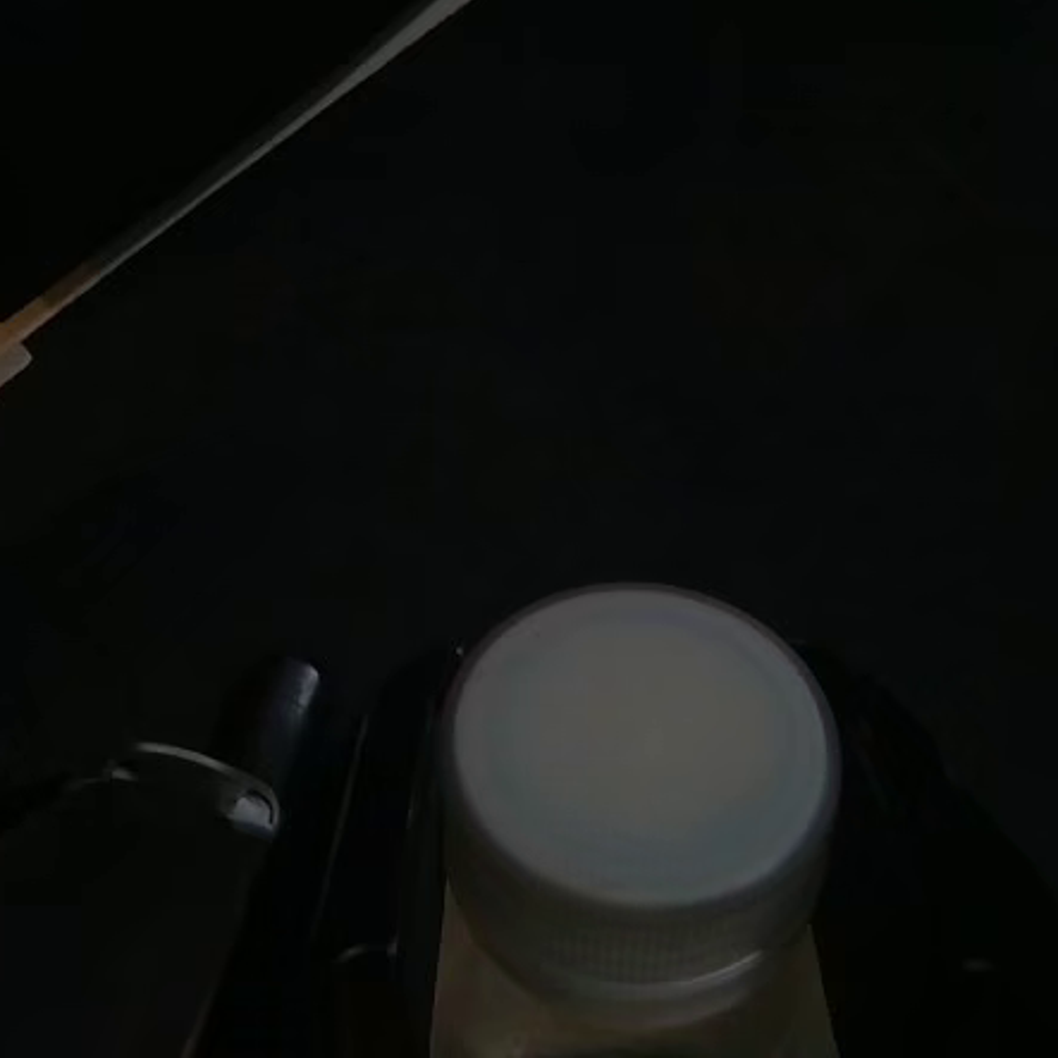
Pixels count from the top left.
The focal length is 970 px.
the white cap at (x=643, y=741) grip opening (cm) = 3.0
the white cap at (x=643, y=741) depth (from camera) (cm) = 7.8
